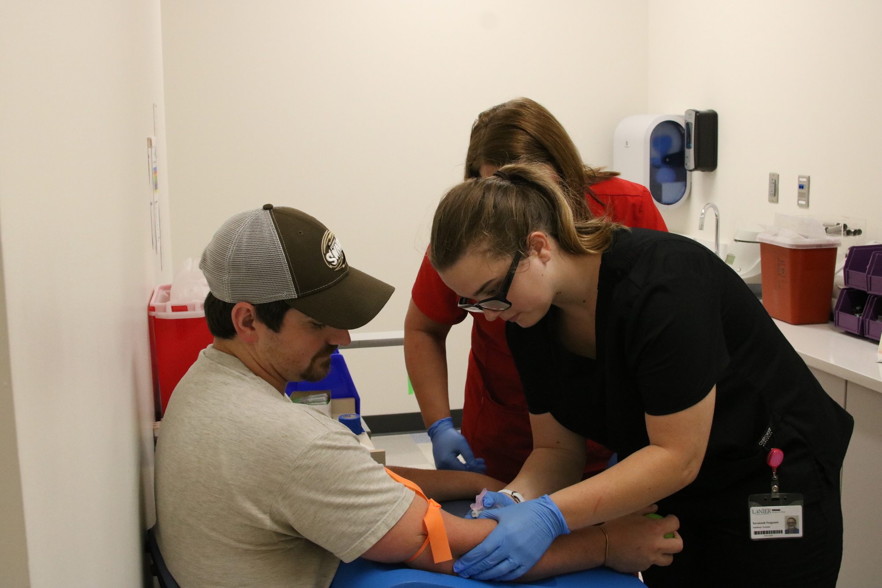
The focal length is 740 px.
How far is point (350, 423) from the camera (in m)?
1.92
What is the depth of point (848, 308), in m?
2.80
